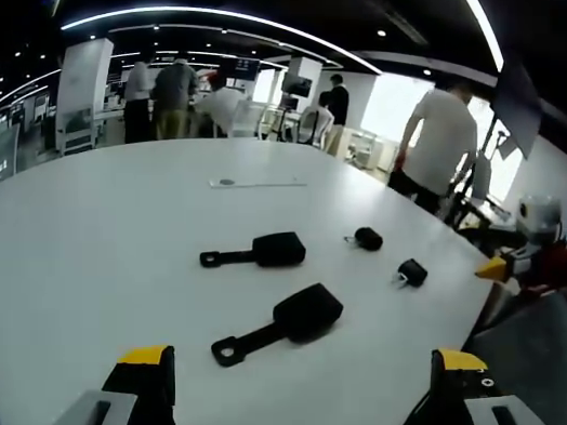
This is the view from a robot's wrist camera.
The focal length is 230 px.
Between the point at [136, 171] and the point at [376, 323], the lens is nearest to the point at [376, 323].
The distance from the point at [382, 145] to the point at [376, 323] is 438 cm.
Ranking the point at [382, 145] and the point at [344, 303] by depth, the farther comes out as the point at [382, 145].
